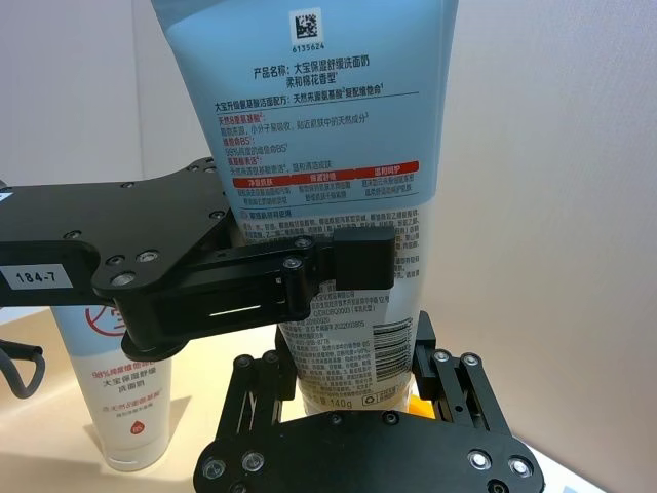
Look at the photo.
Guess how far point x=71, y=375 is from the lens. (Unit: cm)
The distance from the camera to point x=71, y=375 is 35.3 centimetres.

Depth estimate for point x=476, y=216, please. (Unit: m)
Point x=476, y=216 sits 0.353 metres from the camera.

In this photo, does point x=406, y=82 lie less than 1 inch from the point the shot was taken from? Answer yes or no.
No

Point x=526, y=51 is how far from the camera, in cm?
Point x=526, y=51 sits 29.5 centimetres from the camera.

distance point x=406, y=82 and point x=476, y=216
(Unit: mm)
The 3D distance between point x=406, y=82 and point x=476, y=216 comes to 296 millimetres.

